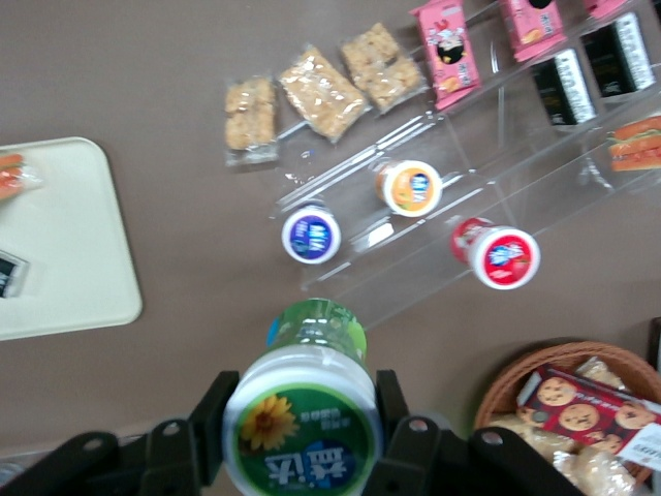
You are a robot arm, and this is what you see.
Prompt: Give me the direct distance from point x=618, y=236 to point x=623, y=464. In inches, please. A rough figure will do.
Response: 13 in

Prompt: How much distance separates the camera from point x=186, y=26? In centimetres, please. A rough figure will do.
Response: 50 cm

